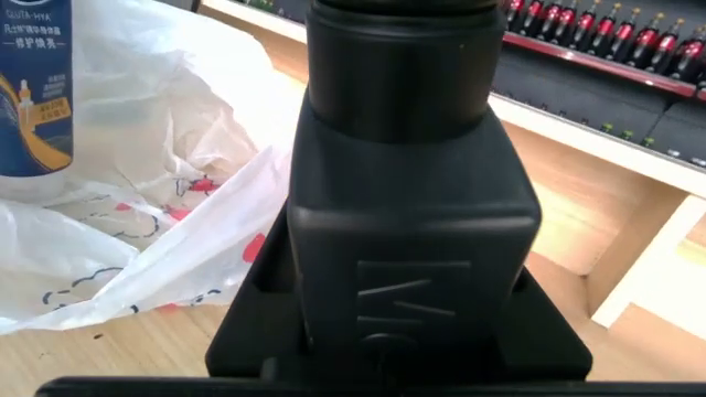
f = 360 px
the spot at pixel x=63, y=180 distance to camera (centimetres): 28.2
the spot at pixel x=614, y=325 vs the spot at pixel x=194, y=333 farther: spot at pixel x=614, y=325
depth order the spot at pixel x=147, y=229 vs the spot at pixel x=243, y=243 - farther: spot at pixel x=147, y=229
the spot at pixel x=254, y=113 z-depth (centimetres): 32.8
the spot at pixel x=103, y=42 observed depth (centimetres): 29.9
